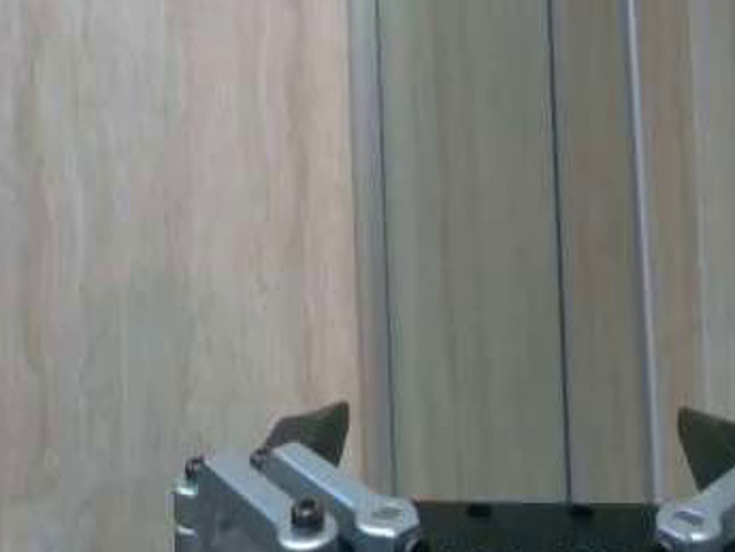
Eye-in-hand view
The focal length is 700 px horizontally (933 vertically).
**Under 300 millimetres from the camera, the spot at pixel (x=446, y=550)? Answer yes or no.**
Yes

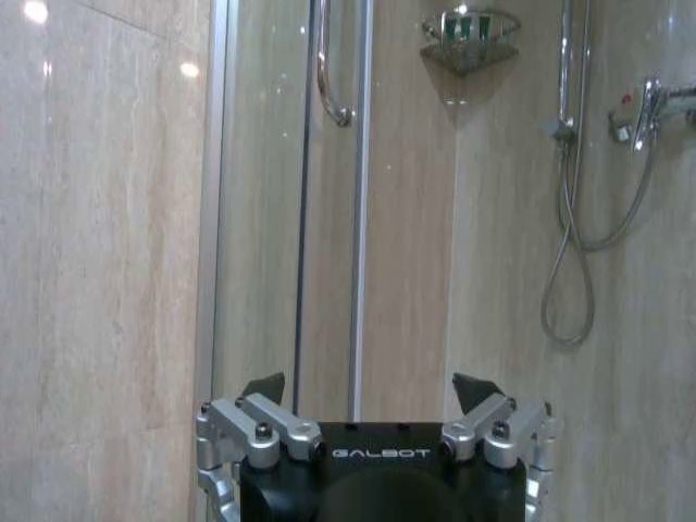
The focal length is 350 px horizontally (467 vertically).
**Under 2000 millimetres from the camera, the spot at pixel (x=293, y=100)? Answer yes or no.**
Yes

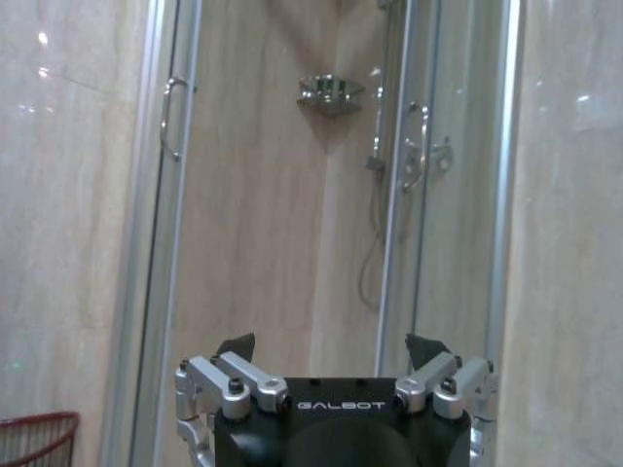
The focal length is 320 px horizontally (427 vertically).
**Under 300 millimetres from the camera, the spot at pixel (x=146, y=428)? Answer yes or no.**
No

